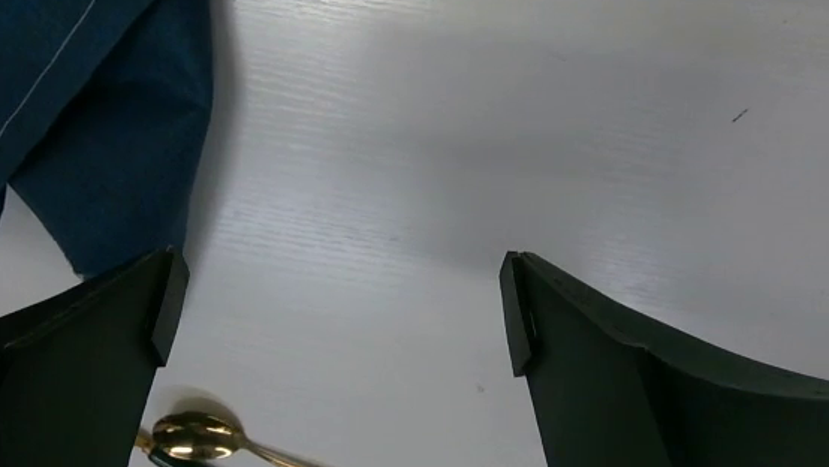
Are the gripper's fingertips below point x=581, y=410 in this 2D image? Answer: No
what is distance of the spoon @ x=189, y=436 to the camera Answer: ~0.309 m
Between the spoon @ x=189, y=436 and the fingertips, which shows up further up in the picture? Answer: The fingertips
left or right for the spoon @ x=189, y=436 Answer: Left
